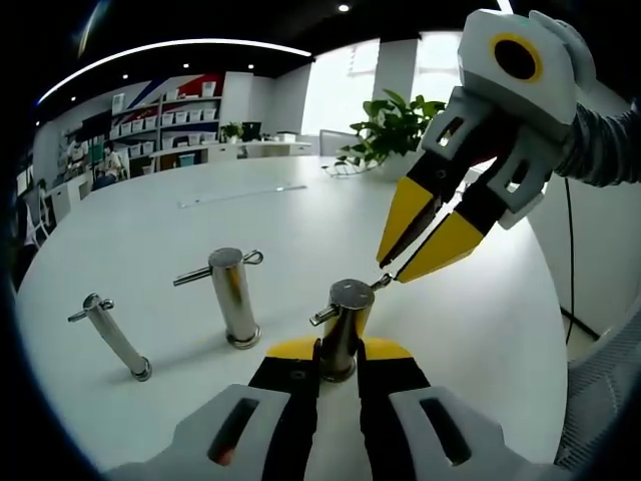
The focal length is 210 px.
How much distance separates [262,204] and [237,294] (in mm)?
284

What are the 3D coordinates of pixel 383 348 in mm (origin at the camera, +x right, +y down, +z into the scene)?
(23, 49, 91)

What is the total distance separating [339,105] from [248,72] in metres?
3.034

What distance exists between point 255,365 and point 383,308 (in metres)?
0.112

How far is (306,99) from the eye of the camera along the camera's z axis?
12.253 ft

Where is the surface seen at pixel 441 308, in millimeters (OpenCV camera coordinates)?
(101, 60, 178)

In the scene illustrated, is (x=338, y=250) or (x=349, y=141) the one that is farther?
(x=349, y=141)

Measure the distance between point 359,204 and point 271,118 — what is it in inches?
225.62

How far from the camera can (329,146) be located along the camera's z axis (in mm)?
1540

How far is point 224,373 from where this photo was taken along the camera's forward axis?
3.93 inches

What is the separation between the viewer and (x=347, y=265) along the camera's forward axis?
0.225m

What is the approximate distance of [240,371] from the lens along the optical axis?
0.104 meters

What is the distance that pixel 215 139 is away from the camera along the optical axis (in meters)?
3.893

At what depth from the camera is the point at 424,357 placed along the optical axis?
0.129 meters

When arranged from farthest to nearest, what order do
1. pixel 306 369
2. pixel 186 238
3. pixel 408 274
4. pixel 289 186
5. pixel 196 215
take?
1. pixel 289 186
2. pixel 196 215
3. pixel 186 238
4. pixel 408 274
5. pixel 306 369

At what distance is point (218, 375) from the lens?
0.097 meters

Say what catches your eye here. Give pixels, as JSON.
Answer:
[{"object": "cotter pin", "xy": [380, 284]}]

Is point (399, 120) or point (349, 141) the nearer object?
point (399, 120)
